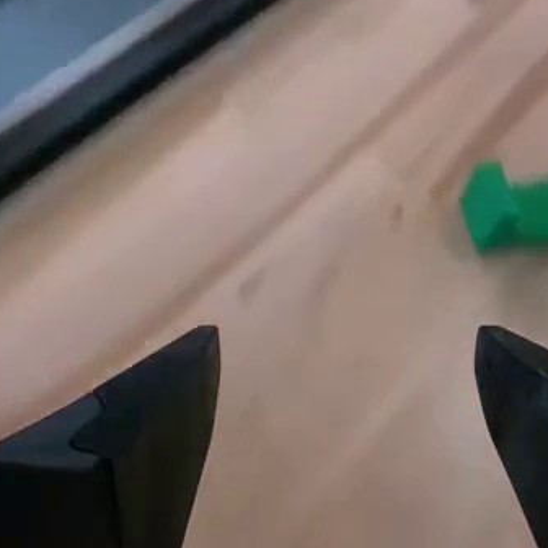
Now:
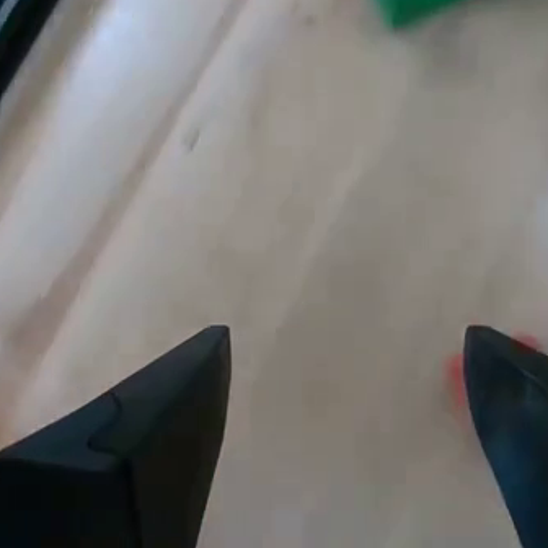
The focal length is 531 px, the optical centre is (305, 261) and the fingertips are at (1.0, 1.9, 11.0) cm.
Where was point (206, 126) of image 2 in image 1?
[266, 281]
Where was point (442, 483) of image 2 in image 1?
out of view
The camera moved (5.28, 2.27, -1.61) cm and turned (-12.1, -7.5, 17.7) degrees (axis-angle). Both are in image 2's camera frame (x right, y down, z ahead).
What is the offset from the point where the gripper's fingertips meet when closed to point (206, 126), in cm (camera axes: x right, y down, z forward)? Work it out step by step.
Match in image 1: (266, 281)
Lens distortion: small
With the camera's turn undone = (266, 281) rotated by (12.1, 7.5, -17.7) degrees = (325, 170)
Shift in x = 325 - 206 = 119 px
Pixels from centre = 325 - 305 = 20 px
Depth = (focal length × move right - pixels from centre × move ahead) / shift = (531 × 5.28 - 20 × (-1.61)) / 119 = (2803.68 - (-32.2)) / 119 = 2835.88 / 119 = 23.8 cm
Right of the camera = (x - centre x) × depth / focal length = (206 - 305) × 23.8 / 531 = -4.4 cm
Down from the camera = (y - centre y) × depth / focal length = (126 - 261) × 23.8 / 531 = -6.1 cm
Offset = (right, down, depth) - fingertips = (-4.4, -6.1, 23.8) - (1.0, 1.9, 11.0) = (-5.4, -8.0, 12.8) cm
Between the fingers? no
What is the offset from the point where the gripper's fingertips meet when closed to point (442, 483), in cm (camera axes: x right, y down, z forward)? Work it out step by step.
Match in image 1: out of view, so can't triangulate
Depth ≈ 18.9 cm
Right of the camera = (x - centre x) × depth / focal length = (442 - 305) × 18.9 / 531 = 4.9 cm
Down from the camera = (y - centre y) × depth / focal length = (483 - 261) × 18.9 / 531 = 7.9 cm
Offset = (right, down, depth) - fingertips = (4.9, 7.9, 18.9) - (1.0, 1.9, 11.0) = (3.9, 6.0, 7.9) cm
Between the fingers? no
